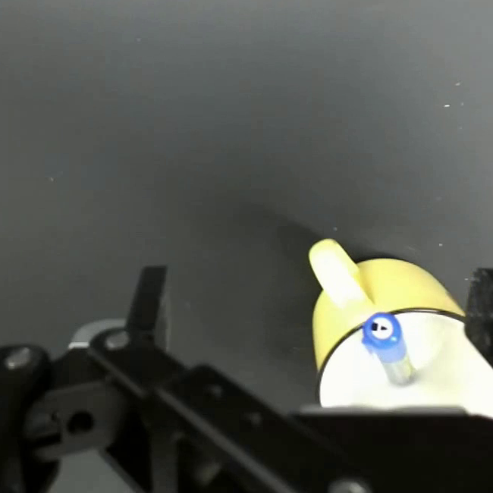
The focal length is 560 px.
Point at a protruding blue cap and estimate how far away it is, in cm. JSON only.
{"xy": [384, 343], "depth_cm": 24.9}
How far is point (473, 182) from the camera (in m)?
0.333
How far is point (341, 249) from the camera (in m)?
0.322
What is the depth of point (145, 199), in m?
0.354
